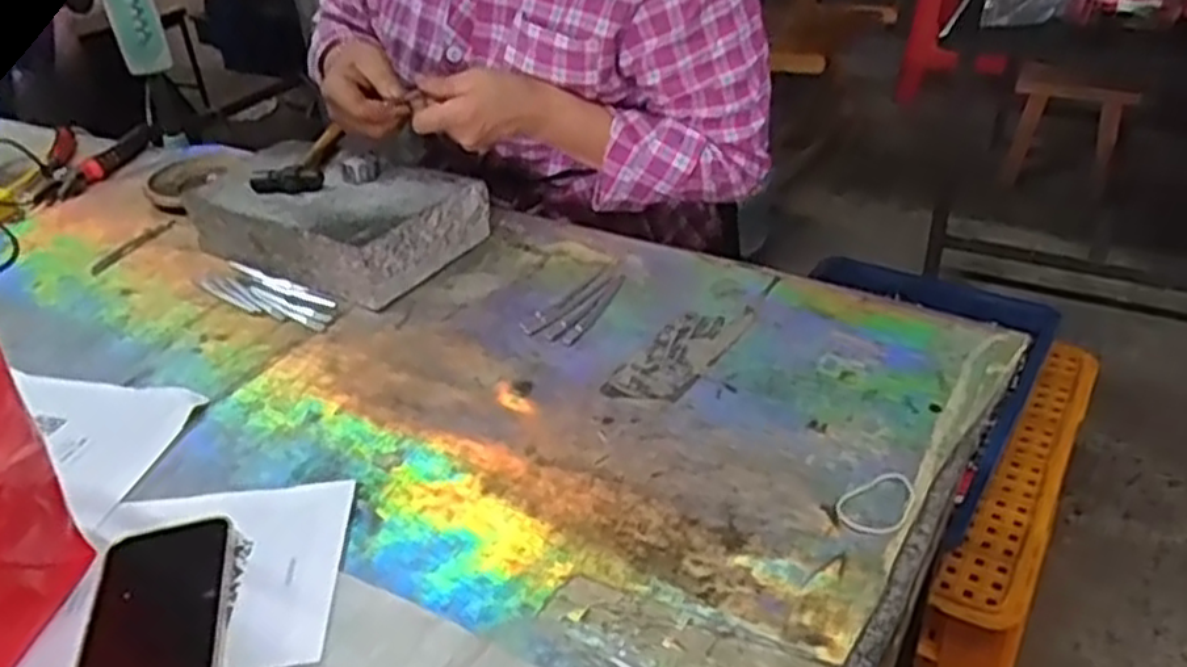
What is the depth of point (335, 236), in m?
0.83
